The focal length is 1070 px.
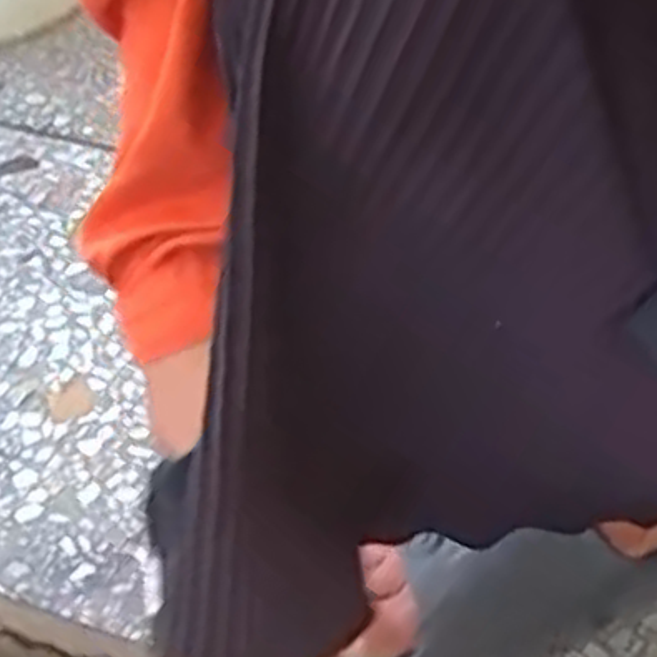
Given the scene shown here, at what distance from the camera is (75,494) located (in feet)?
1.916

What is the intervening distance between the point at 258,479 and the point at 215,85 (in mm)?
100

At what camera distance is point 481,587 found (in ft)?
1.581

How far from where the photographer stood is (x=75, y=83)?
0.910 meters

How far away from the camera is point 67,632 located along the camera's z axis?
53.4cm

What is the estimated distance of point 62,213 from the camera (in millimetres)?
774

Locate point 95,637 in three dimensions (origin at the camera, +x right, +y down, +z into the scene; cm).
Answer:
(-11.3, 14.9, 52.9)

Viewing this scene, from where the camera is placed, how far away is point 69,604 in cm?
53.5

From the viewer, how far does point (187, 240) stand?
32.7cm

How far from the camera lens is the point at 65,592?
21.23 inches

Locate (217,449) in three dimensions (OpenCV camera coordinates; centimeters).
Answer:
(-2.7, 2.9, 25.9)

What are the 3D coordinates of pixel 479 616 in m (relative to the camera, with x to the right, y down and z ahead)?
(0.067, 0.127, 0.485)

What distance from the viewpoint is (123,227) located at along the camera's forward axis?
33.2 cm
